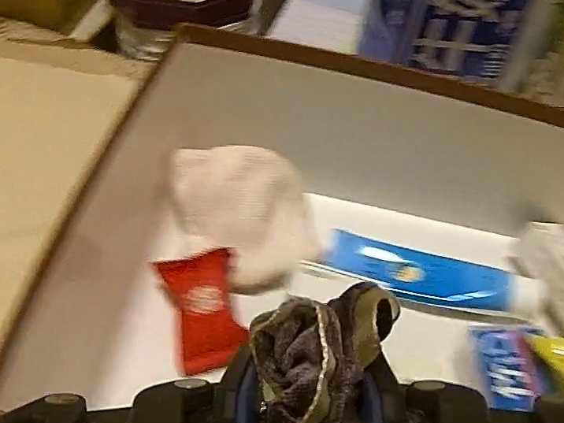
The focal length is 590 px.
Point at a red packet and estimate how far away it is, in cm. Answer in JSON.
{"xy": [210, 333], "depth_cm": 30.7}
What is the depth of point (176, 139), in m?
0.358
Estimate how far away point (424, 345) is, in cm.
34.5
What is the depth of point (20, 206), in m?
0.715
